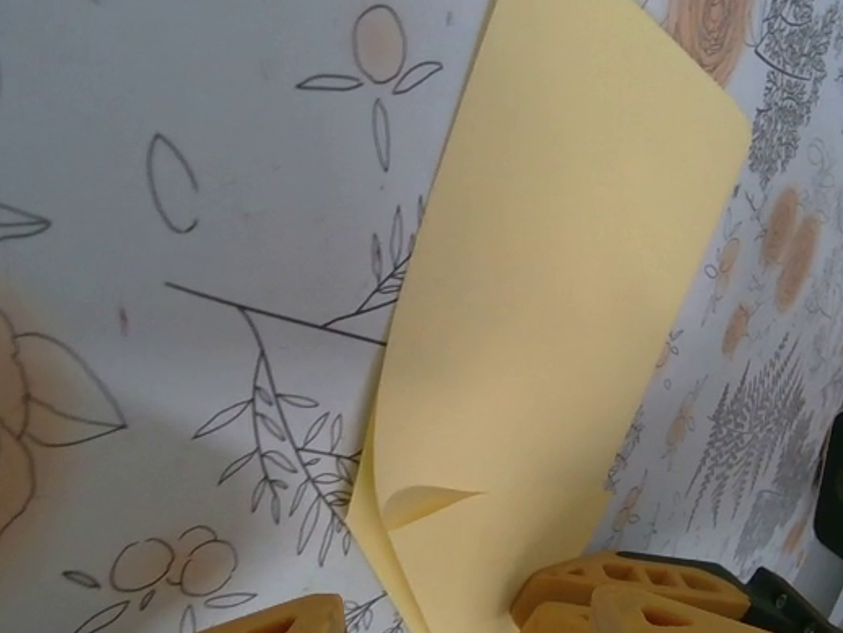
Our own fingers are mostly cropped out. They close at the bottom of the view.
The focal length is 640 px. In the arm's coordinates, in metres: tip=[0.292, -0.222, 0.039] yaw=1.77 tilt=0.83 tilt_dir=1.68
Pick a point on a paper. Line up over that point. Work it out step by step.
Paper: pixel (594, 154)
Spot straight below the gripper: (337, 527)
Offset right in the picture ≈ 0.070 m
Offset up in the picture ≈ 0.052 m
Picture right, in the arm's axes = (cos(yaw), sin(yaw)) = (cos(1.77), sin(1.77)) = (-0.198, 0.980)
Picture up, in the arm's axes = (-sin(yaw), cos(yaw)) = (-0.980, -0.198)
Move = offset right · picture right + offset up · picture up = 0.070 · (-0.198, 0.980) + 0.052 · (-0.980, -0.198) = (-0.065, 0.058) m
New position = tip + move = (0.292, -0.222) + (-0.065, 0.058) = (0.227, -0.164) m
Distance to move = √((-0.065)² + 0.058²) = 0.087 m
Lined up to begin with (within 0.02 m)? 0.087 ≥ 0.02, so no
